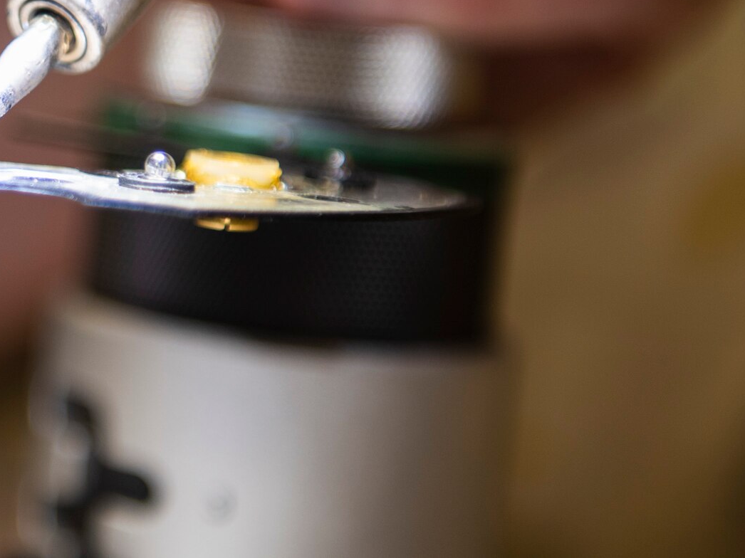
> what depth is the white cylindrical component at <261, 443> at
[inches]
Approx. 7.5 in
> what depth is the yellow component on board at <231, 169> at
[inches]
Approx. 6.3 in
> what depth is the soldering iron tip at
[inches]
Approx. 5.8 in
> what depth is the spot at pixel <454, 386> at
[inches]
Approx. 7.7 in
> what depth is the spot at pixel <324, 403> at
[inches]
Approx. 7.5 in
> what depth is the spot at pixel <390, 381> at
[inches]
Approx. 7.6 in
